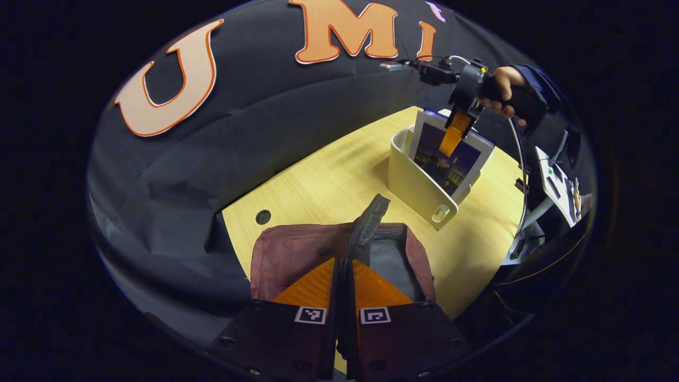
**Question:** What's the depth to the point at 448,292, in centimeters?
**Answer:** 31.0 centimeters

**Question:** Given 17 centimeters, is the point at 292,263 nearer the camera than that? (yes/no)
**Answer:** no

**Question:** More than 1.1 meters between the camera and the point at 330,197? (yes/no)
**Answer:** no

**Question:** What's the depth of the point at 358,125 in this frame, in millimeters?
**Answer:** 679 millimeters

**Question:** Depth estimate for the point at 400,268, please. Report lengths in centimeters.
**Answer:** 33.1 centimeters

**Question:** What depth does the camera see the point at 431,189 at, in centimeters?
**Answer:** 35.4 centimeters

